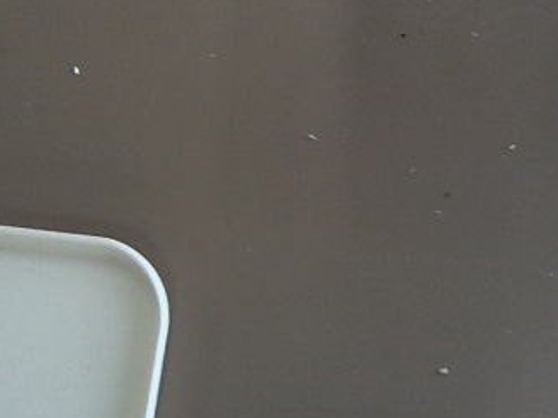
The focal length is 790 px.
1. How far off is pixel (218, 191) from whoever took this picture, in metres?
0.348 metres.
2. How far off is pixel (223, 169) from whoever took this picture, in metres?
0.349 metres.
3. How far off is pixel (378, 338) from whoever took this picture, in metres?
0.329 metres.
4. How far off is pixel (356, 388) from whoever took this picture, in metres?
0.329 metres.
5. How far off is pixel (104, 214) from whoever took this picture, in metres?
0.357 metres.
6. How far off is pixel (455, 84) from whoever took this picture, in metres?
0.331 metres.
